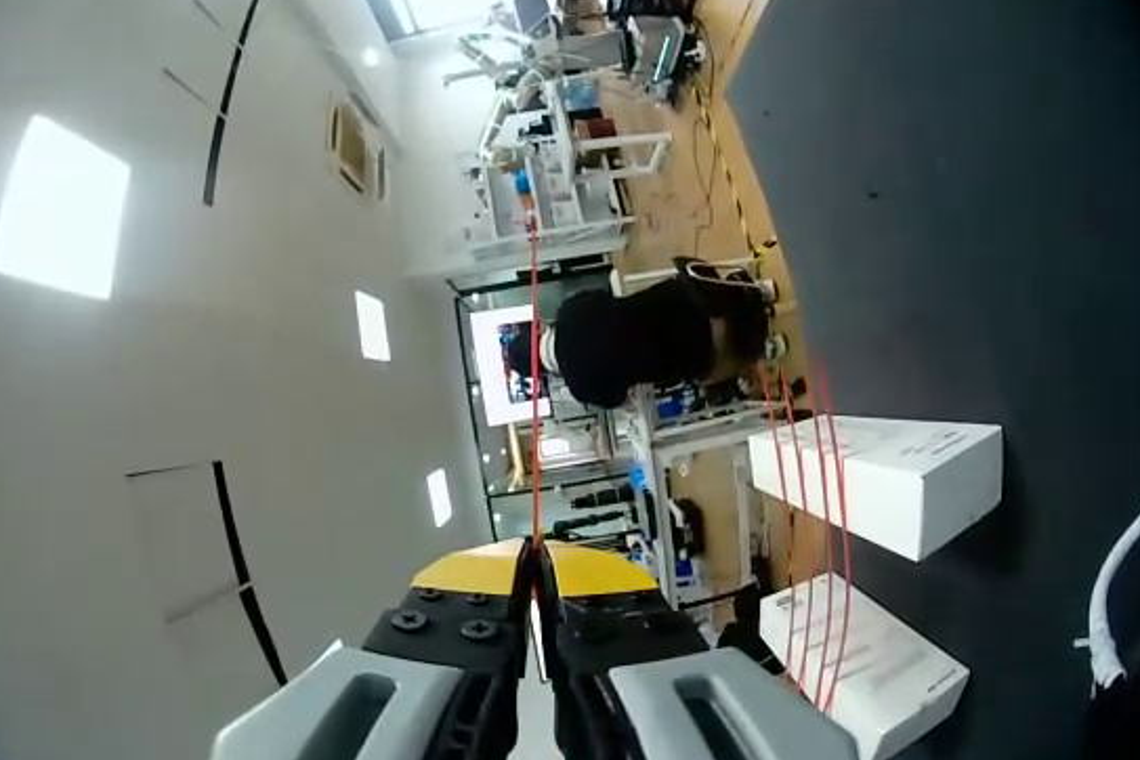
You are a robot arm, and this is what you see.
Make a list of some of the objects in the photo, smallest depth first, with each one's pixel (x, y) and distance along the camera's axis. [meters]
1. white metal frame: [658, 450], 1.887 m
2. monitor: [507, 397], 2.339 m
3. white metal frame: [660, 143], 2.791 m

